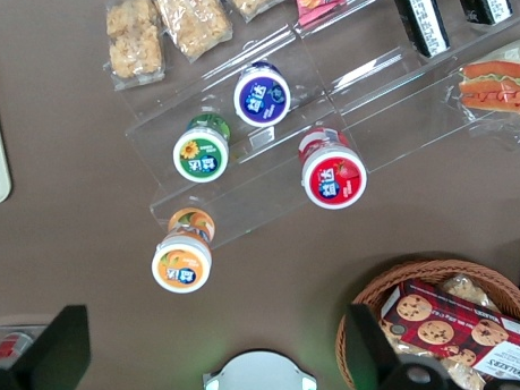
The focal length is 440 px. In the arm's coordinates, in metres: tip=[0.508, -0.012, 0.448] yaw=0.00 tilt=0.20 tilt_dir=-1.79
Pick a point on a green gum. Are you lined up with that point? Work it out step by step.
Green gum: at (203, 154)
Spot straight below the gripper: (251, 119)
Error right in the image ≈ -0.049 m
Error up in the image ≈ -0.035 m
Image right, in the arm's axes = (cos(yaw), sin(yaw)) = (cos(0.00), sin(0.00)) = (1.000, 0.000)
Image up, in the arm's axes = (-sin(yaw), cos(yaw)) = (0.000, 1.000)
Move = error right * image right + error up * image up = -0.049 * (1.000, 0.000) + (-0.035) * (0.000, 1.000) = (-0.049, -0.035) m
Target = tip + move = (0.508, -0.012) + (-0.049, -0.035) = (0.459, -0.047) m
Distance to move = sqrt((-0.049)^2 + (-0.035)^2) = 0.060 m
Lined up (within 0.02 m)? 0.060 >= 0.02, so no
